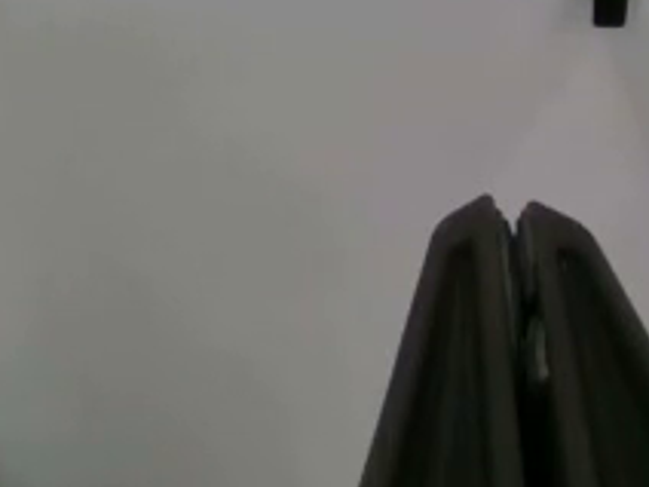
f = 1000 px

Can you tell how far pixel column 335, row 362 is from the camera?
roughly 456 mm

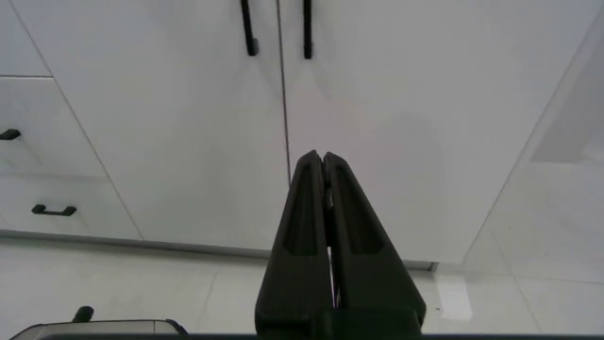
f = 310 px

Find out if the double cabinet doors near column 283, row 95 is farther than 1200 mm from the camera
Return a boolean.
false

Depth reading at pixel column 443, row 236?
roughly 633 mm

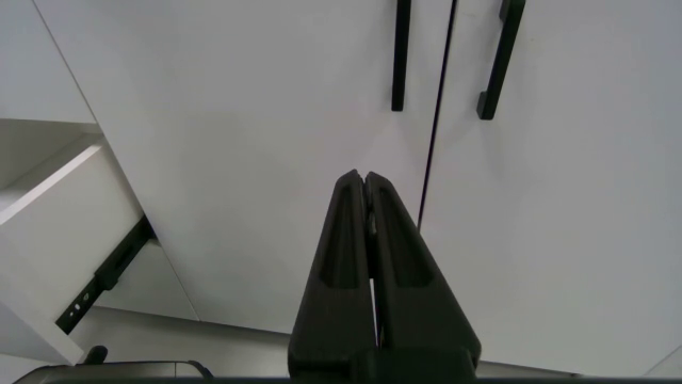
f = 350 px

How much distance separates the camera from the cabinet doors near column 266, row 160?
roughly 397 mm

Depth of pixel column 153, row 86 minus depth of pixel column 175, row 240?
roughly -161 mm

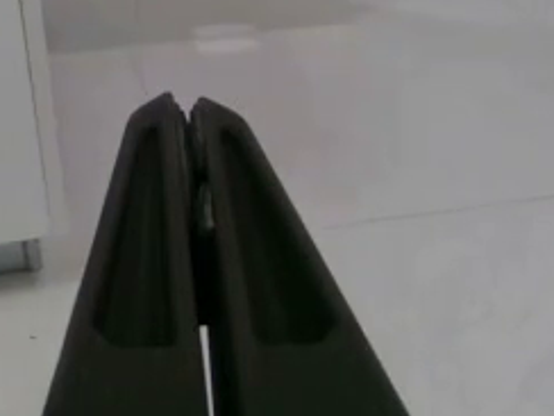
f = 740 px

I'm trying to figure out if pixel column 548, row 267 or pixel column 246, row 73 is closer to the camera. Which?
pixel column 548, row 267

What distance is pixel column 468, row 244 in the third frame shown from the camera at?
roughly 427 mm

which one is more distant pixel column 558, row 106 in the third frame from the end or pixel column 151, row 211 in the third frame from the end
pixel column 151, row 211 in the third frame from the end

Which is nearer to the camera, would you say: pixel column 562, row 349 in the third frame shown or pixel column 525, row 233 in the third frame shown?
pixel column 525, row 233 in the third frame shown

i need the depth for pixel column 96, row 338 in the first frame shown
roughly 487 mm

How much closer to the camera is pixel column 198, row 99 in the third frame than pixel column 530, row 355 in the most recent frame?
550 mm

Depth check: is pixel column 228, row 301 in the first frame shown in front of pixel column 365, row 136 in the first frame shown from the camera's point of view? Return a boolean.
false

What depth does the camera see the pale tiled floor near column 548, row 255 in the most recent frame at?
roughly 1005 mm

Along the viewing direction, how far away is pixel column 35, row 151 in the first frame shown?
roughly 425 mm

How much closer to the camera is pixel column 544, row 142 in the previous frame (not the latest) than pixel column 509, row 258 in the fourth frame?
668 mm

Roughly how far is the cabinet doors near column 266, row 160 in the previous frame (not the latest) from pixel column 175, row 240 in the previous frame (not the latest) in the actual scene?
roughly 231 mm

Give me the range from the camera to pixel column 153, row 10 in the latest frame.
roughly 1316 mm

